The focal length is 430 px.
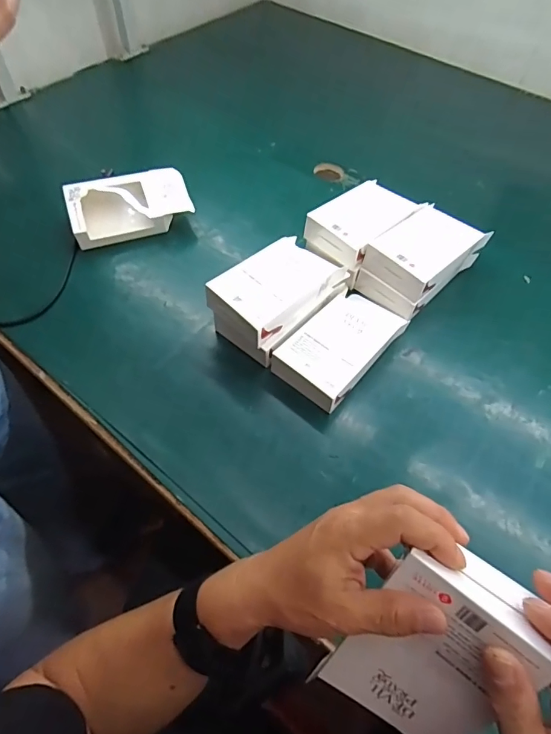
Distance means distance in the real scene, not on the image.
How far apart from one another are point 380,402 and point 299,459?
0.128 metres

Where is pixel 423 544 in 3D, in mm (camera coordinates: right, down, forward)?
(90, 108, 264)

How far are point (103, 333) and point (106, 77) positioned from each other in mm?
810

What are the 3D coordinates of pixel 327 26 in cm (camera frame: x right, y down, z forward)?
(12.6, -83.3, 106.4)

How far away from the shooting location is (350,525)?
27.6 centimetres

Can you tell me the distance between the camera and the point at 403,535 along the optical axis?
0.866 ft

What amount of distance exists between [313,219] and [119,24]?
831 mm

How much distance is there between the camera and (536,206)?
0.922m

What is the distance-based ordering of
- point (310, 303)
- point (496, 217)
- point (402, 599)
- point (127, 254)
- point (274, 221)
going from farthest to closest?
point (496, 217)
point (274, 221)
point (127, 254)
point (310, 303)
point (402, 599)

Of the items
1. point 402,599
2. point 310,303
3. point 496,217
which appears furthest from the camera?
point 496,217

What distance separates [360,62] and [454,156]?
334 millimetres

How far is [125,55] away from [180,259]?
0.730 metres

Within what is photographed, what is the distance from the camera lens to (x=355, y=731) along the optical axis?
1.898ft

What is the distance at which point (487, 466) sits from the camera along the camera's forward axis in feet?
1.607

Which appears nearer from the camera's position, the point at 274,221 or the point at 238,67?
the point at 274,221

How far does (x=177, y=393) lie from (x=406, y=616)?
14.76 inches

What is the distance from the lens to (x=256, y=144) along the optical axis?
1.188m

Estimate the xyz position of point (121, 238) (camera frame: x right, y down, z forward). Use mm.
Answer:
(-239, -200, 674)

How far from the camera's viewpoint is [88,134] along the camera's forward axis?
3.524 feet

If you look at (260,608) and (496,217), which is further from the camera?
(496,217)

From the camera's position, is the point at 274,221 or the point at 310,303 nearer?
the point at 310,303

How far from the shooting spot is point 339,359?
526 mm

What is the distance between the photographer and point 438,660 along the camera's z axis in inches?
10.78
